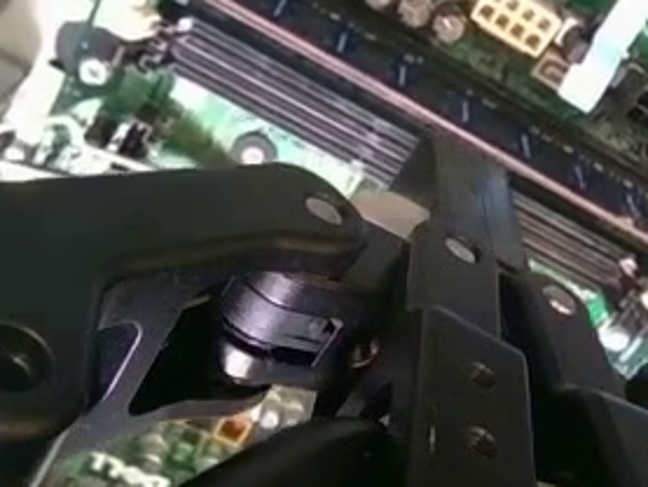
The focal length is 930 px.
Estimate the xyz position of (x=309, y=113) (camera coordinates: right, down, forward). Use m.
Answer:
(-0.003, -0.032, 0.226)

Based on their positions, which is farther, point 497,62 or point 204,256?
point 497,62

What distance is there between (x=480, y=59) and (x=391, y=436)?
0.15 meters

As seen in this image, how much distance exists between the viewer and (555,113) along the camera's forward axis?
0.22m

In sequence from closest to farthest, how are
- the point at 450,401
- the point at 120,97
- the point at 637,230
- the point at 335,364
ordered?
the point at 450,401
the point at 335,364
the point at 637,230
the point at 120,97

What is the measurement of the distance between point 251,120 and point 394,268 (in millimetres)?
122

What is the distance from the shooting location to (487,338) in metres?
0.10

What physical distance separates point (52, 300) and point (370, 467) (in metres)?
0.03

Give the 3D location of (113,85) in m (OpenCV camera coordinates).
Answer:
(-0.051, -0.039, 0.233)

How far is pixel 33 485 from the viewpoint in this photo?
0.07 meters

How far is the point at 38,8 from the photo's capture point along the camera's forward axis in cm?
23.4

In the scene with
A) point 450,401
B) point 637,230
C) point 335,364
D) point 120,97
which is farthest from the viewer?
point 120,97

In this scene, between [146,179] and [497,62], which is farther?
[497,62]

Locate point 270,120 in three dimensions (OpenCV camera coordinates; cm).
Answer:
(-1.3, -3.0, 22.8)

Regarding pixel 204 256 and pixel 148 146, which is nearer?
pixel 204 256

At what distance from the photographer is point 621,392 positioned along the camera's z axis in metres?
0.11

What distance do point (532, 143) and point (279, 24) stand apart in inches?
2.46

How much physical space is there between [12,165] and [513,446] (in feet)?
0.56

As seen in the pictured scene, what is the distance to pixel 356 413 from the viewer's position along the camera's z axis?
3.98 inches

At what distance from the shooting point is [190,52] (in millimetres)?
221

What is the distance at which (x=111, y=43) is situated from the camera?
0.683 ft

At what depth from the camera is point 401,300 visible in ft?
0.36

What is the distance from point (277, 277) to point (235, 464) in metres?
0.03
